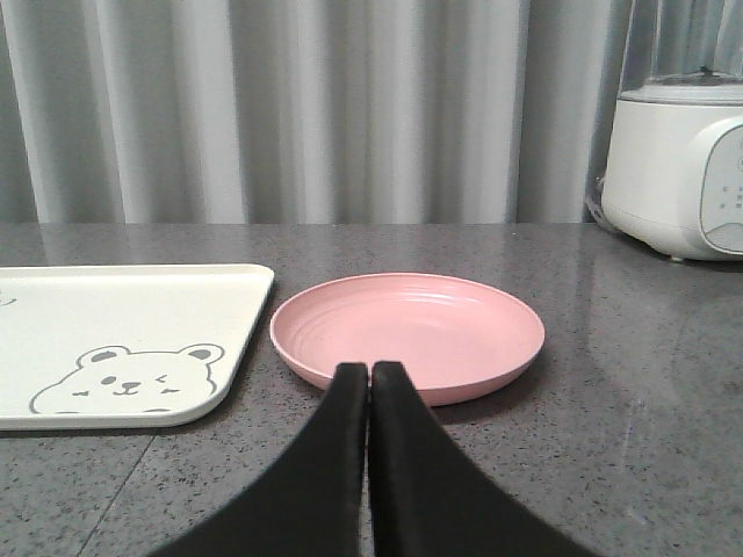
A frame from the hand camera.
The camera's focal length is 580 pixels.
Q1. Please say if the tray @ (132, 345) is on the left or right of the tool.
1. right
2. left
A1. 2. left

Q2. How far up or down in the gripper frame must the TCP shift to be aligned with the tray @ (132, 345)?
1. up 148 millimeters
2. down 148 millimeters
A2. 2. down 148 millimeters

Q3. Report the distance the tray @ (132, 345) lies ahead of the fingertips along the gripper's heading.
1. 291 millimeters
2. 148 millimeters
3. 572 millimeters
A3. 1. 291 millimeters

